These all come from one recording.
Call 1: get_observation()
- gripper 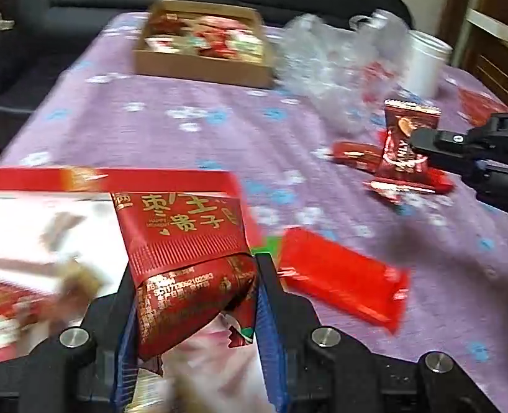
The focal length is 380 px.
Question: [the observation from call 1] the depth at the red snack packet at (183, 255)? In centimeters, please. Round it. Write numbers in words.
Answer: Ten centimetres

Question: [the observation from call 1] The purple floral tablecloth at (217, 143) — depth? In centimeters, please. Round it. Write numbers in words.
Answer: Forty centimetres

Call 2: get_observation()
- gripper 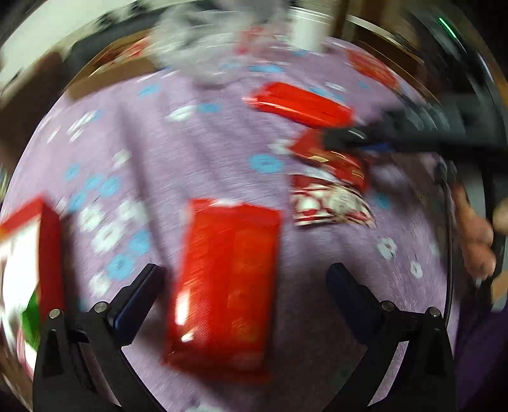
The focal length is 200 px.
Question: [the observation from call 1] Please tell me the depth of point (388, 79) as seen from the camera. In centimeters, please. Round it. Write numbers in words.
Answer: Fifty-two centimetres

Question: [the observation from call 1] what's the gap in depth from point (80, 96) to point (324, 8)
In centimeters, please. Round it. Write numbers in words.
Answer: One hundred twelve centimetres

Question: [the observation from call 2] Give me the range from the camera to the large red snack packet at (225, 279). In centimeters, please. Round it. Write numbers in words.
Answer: Ten centimetres

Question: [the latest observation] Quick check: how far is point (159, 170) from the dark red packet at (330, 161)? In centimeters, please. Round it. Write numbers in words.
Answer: Thirteen centimetres

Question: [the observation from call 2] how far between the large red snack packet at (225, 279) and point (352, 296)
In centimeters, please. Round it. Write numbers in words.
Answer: Six centimetres

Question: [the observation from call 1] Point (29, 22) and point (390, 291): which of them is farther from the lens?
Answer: Point (29, 22)

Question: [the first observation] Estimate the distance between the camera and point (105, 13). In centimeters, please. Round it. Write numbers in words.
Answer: One hundred thirty-one centimetres

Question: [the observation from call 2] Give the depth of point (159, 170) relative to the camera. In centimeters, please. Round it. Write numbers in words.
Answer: Fourteen centimetres

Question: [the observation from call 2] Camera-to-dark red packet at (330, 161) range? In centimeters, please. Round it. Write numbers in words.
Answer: Fourteen centimetres

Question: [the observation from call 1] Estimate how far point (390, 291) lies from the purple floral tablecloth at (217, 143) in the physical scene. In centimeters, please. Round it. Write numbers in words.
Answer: Twenty-three centimetres

